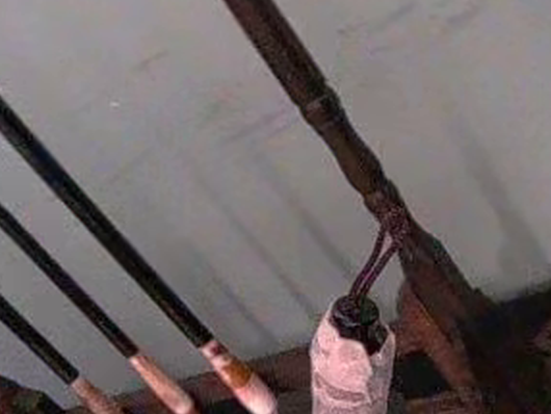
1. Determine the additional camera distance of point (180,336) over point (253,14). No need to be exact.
12 inches
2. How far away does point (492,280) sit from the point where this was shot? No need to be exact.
17 inches
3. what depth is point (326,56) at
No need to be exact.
15 inches
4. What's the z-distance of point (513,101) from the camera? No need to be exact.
14 inches
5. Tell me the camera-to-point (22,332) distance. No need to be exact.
13 inches
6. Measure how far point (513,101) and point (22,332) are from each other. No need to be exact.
10 inches
